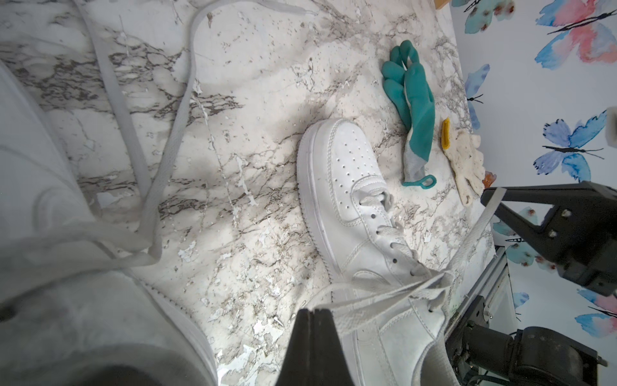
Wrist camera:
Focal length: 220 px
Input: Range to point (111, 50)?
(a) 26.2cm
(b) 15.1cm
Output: b
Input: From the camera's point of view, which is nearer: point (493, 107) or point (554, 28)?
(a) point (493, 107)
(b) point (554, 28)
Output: b
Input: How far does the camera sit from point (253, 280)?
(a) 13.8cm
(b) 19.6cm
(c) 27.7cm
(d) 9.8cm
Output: b
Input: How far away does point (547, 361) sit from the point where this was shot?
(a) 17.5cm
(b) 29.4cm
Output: b
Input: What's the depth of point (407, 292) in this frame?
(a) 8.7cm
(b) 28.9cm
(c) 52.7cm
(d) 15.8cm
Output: d
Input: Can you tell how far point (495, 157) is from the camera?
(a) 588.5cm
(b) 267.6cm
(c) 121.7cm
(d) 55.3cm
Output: d
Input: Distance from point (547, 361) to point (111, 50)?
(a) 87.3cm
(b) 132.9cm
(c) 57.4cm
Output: c
